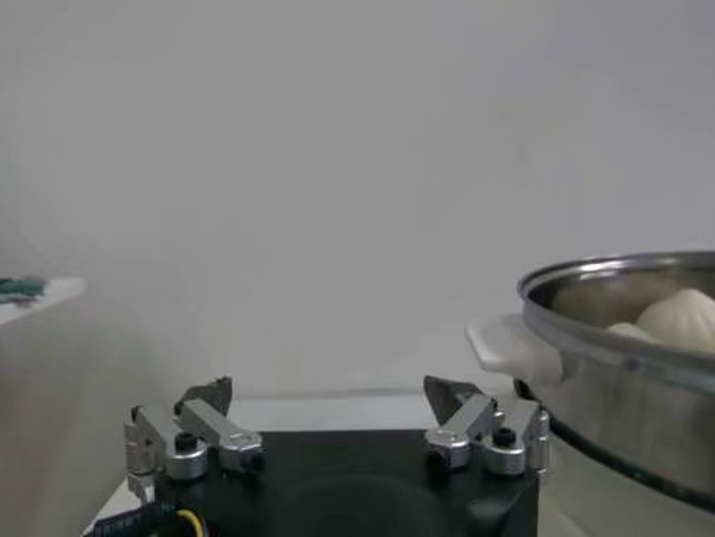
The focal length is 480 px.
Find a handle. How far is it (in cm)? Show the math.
Pixel: (512, 353)
Edge pixels: (472, 348), (553, 348)
Size in pixels = 553 - 472 = 81 px
Physical size: about 4.8 cm
Distance = focal length * physical size / size in pixels = 480 * 4.8 / 81 = 28.4 cm
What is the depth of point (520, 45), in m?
0.586
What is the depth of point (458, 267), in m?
0.648
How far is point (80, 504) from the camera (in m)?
0.792
